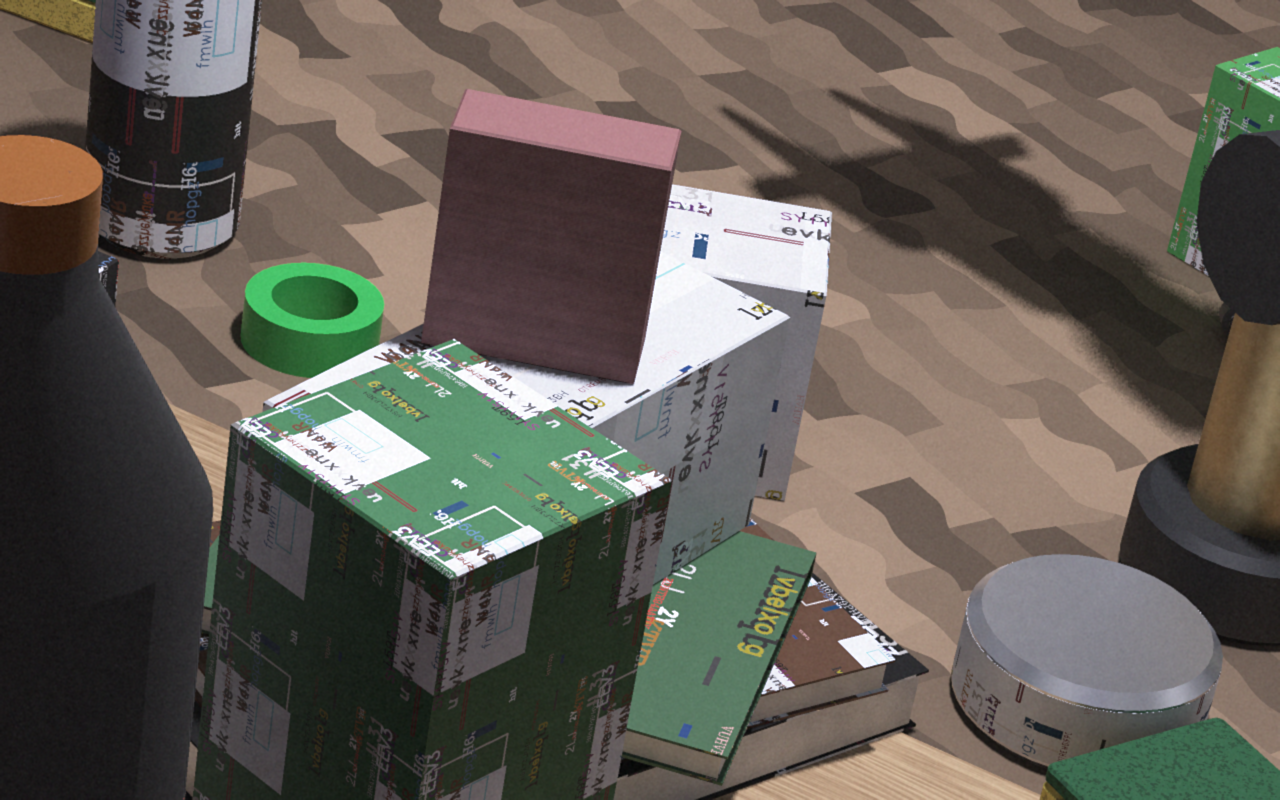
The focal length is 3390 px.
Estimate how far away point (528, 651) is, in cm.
80.2
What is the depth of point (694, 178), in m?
1.411
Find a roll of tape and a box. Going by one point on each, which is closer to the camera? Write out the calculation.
Roll of tape: pixel (309, 317), depth: about 126.6 cm
Box: pixel (549, 235), depth: about 98.8 cm
Comparison: 98.8 < 126.6
Answer: box
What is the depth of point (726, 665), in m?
1.034
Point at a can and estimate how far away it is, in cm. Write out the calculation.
Location: (1081, 657)
Edge pixels: (953, 689), (1200, 612)
Size in the image = sqrt((1200 - 953)^2 + (689 - 612)^2) = 259 px
Physical size: about 8.7 cm
Depth = focal length * physical size / size in the image = 3390 * 8.7 / 259 = 113.9 cm
